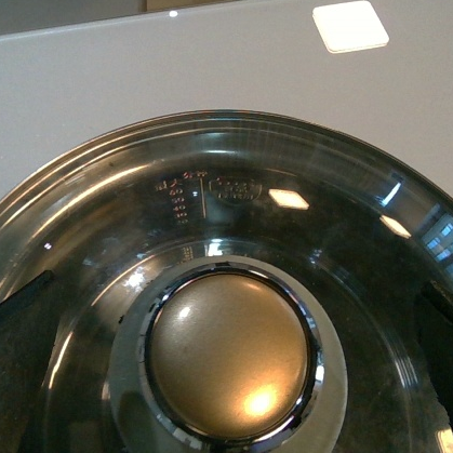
Query: What's the fingertip-to-target distance if the target is the round knob at (227, 352)?
[1] 1.6 centimetres [2] 2.7 centimetres [3] 4.7 centimetres [4] 8.1 centimetres
Result: [1]
